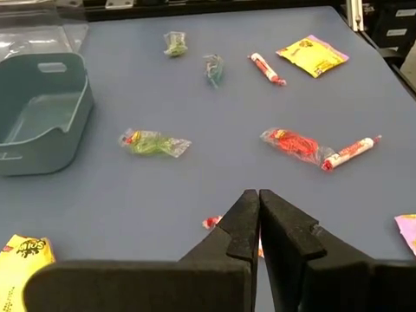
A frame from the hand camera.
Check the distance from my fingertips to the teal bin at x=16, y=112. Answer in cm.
37.1 cm.
